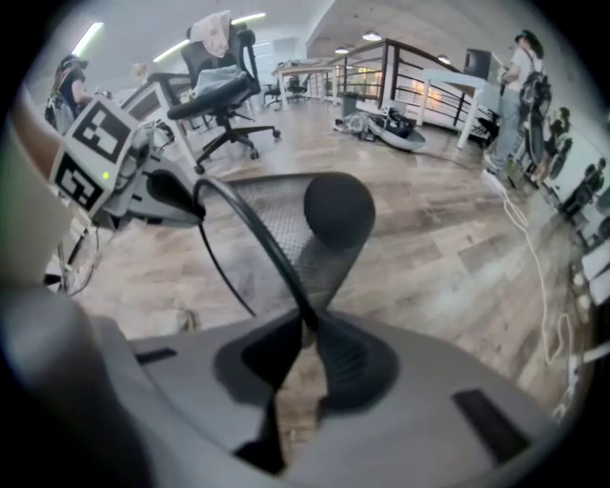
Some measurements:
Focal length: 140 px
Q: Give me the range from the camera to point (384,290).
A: ~308 mm
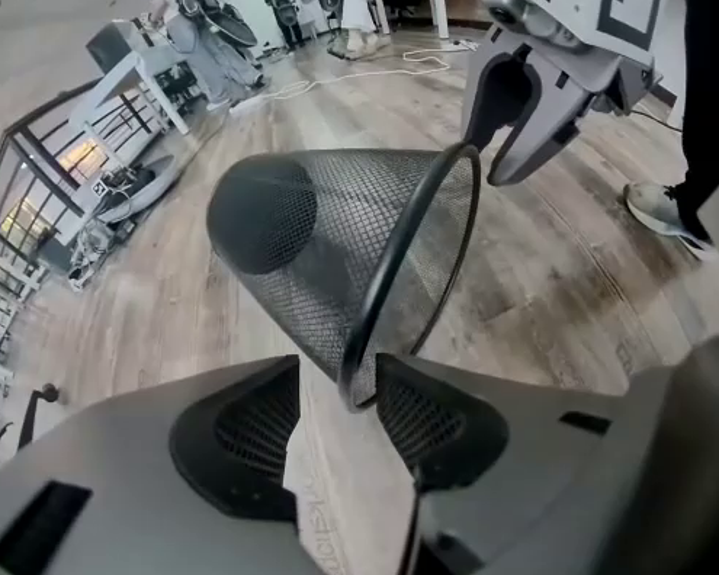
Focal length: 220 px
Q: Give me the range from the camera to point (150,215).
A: ~607 mm
